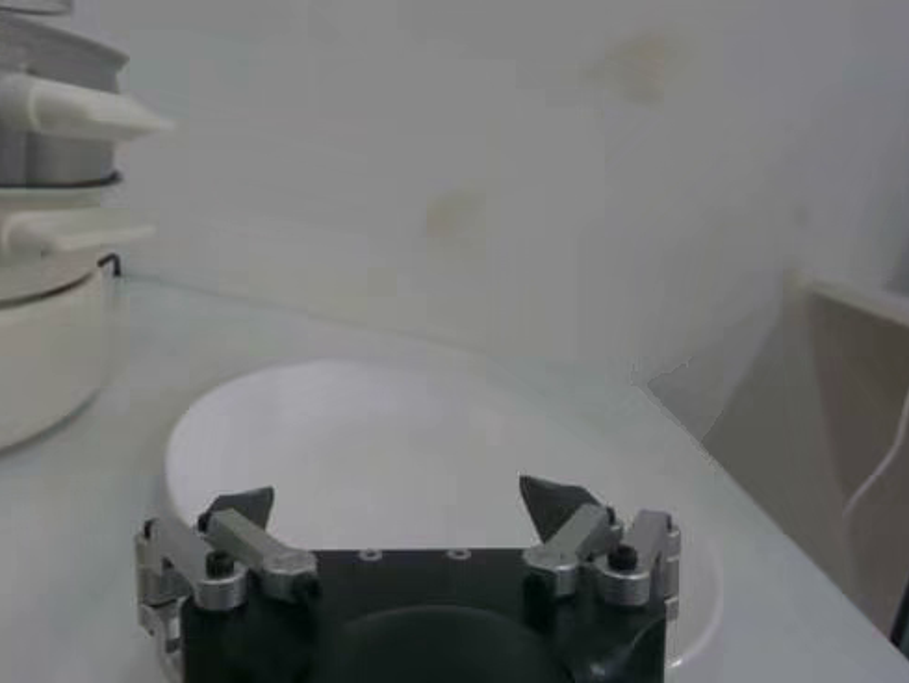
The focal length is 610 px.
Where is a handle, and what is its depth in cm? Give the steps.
Pixel: (47, 108)
Edges: (78, 137), (88, 90)
Apparent size = √((88 - 78)² + (137 - 90)²) = 48 px
Physical size ≈ 2.2 cm
Distance = focal length × physical size / apparent size = 610 × 2.2 / 48 = 28.0 cm
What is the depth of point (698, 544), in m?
0.34
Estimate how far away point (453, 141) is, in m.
0.64
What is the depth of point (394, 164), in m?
0.65
